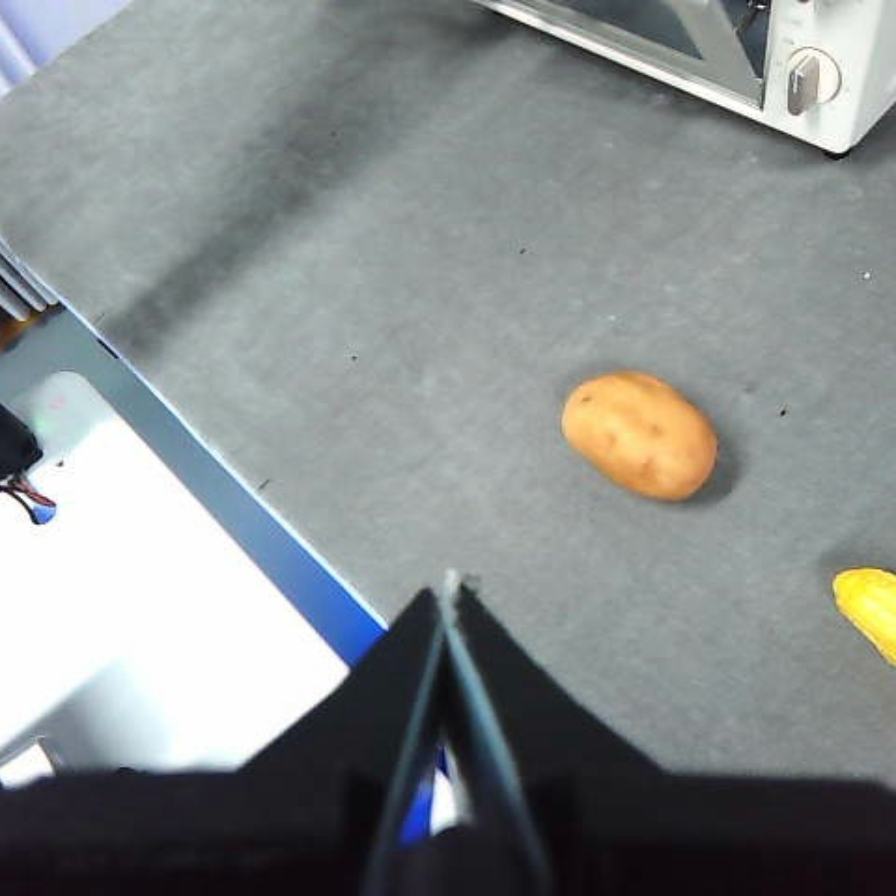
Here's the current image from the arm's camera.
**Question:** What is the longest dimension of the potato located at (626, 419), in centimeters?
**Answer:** approximately 8.8 cm

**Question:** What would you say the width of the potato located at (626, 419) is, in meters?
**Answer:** approximately 0.060 m

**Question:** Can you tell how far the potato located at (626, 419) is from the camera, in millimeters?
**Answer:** approximately 465 mm

